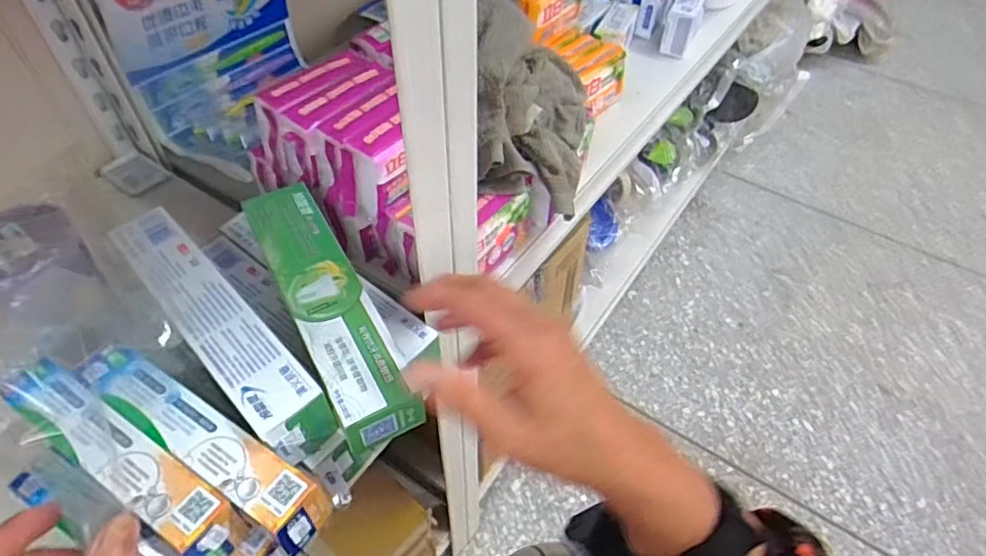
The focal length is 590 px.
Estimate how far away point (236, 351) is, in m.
0.392
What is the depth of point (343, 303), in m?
0.416
